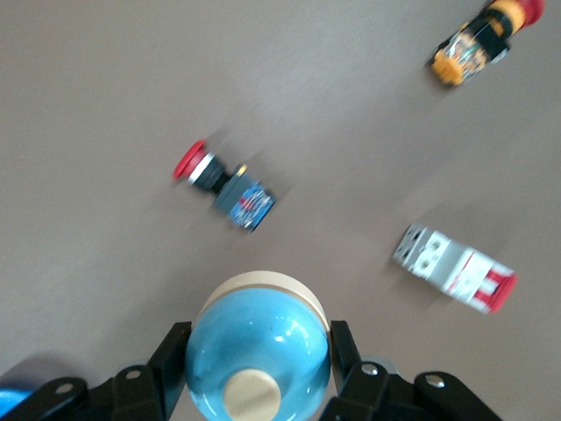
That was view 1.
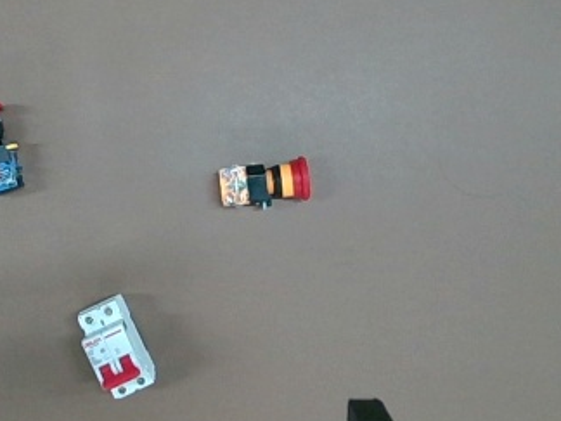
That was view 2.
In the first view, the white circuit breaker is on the right.
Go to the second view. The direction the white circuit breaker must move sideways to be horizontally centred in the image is right.
